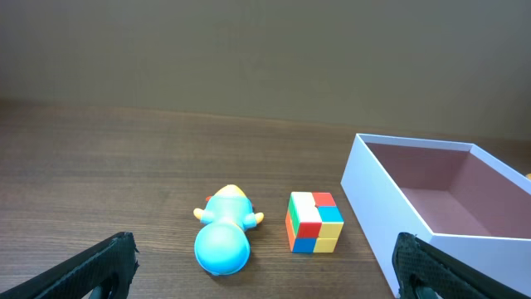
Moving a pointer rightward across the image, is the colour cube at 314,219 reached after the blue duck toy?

Yes.

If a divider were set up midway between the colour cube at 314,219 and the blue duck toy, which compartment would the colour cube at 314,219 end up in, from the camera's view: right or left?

Right.

